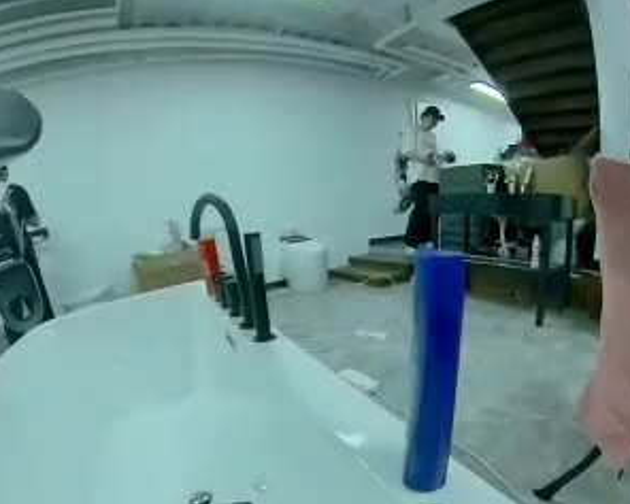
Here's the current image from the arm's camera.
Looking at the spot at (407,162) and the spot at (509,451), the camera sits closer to the spot at (509,451).
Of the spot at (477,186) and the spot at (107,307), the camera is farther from the spot at (477,186).
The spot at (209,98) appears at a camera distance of 3.30 m.
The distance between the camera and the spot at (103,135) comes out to 2.83 m.
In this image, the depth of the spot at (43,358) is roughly 0.95 m.
